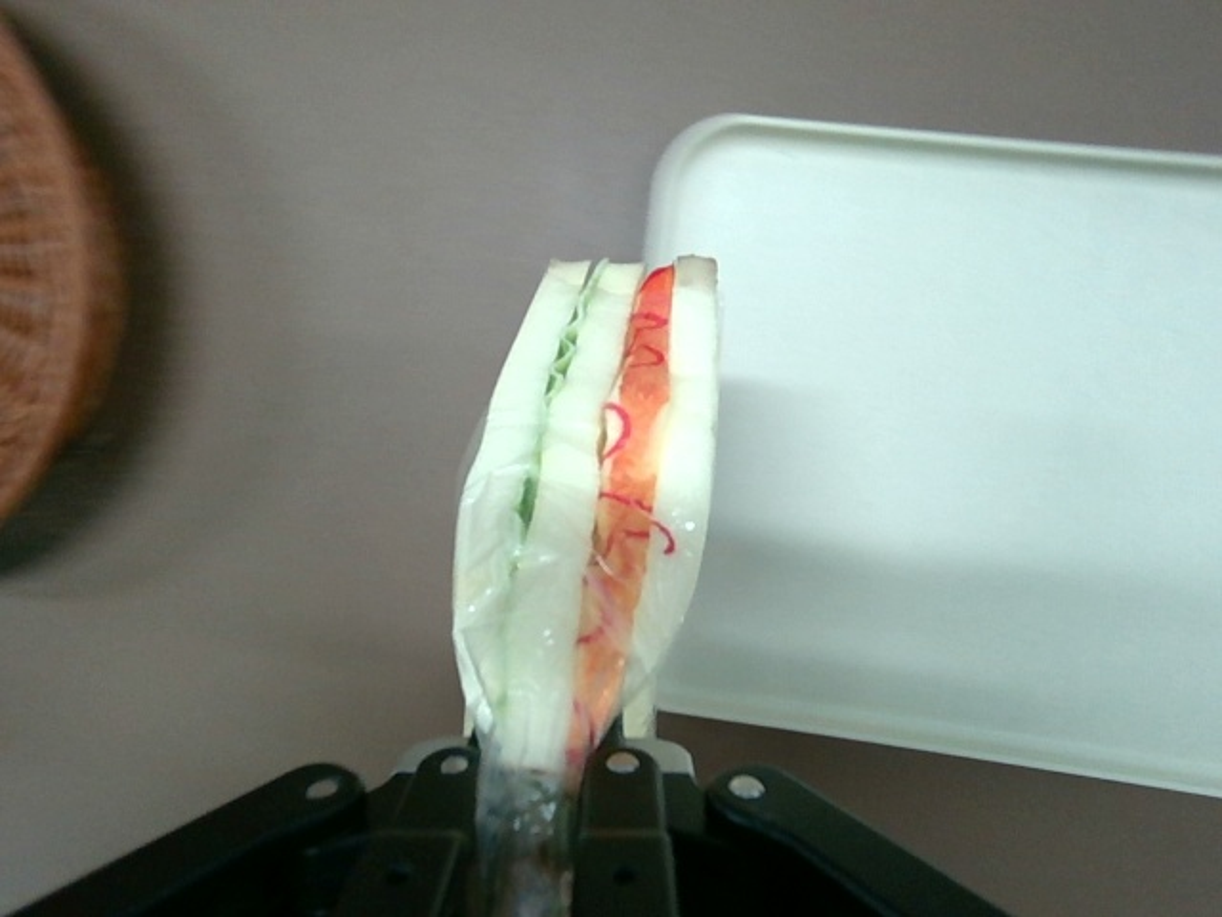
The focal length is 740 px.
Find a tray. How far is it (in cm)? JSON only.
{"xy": [955, 440], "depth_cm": 32.0}
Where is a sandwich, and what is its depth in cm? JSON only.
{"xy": [592, 505], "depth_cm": 13.5}
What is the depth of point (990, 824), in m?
0.342
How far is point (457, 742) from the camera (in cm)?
12.3
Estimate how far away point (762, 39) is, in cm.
31.0
